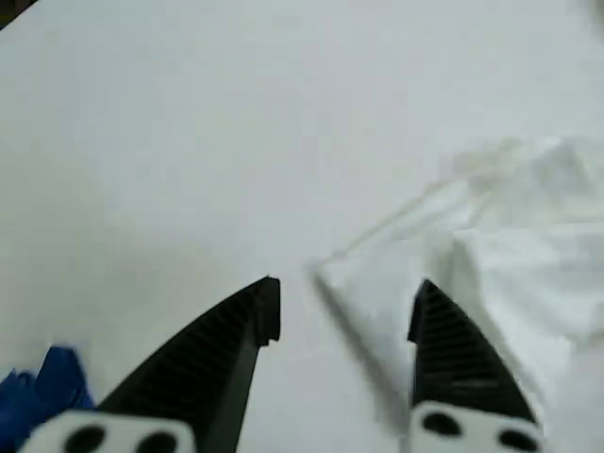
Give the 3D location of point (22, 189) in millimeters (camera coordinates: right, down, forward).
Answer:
(-199, -26, 305)

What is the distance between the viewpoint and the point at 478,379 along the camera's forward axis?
90 mm

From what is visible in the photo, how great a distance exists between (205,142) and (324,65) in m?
0.09

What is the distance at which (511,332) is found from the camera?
0.816 ft

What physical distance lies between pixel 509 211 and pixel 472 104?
2.61 inches

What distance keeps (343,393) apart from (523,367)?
0.11 m

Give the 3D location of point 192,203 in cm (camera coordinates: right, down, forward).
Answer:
(-7.2, -1.5, 28.1)

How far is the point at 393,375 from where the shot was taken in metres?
0.26

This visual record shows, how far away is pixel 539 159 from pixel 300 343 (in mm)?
178

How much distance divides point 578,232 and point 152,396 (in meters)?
0.25

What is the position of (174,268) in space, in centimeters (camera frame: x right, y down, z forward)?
(-8.5, 2.8, 28.3)

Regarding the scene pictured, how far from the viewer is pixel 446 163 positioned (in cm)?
25.3

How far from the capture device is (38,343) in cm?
30.1

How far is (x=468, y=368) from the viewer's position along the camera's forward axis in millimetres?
93

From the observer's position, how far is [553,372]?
24.4 cm

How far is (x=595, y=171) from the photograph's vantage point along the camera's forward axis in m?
0.24

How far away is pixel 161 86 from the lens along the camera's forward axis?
286 millimetres

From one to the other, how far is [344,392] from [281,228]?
109mm
